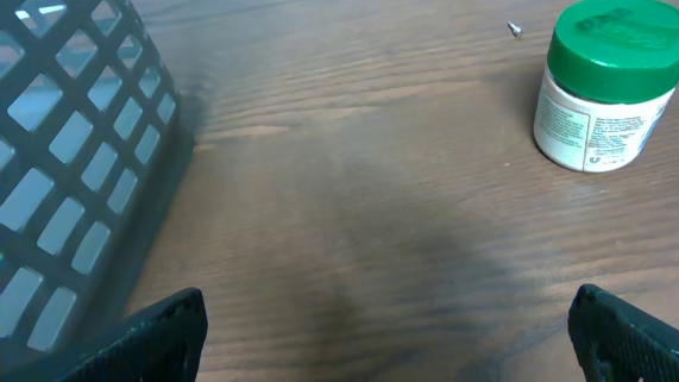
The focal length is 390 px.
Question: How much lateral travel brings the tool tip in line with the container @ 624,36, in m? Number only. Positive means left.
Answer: -0.122

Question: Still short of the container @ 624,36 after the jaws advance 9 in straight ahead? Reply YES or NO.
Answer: NO

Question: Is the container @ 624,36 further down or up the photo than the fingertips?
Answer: up

